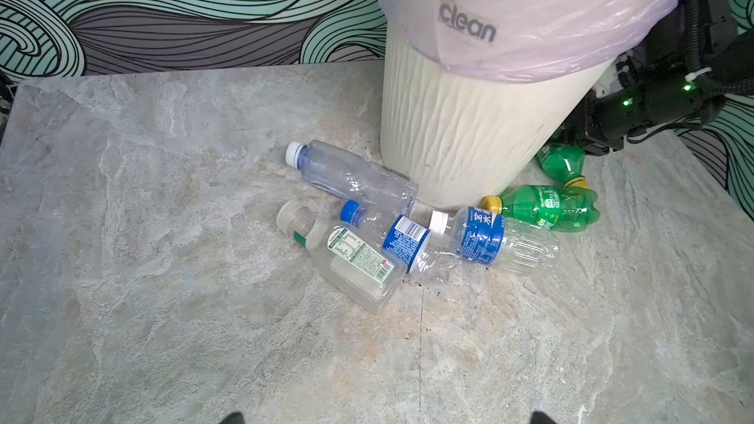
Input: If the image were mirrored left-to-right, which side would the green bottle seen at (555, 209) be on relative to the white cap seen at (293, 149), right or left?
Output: left
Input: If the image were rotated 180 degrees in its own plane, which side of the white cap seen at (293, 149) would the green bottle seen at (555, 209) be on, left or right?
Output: left
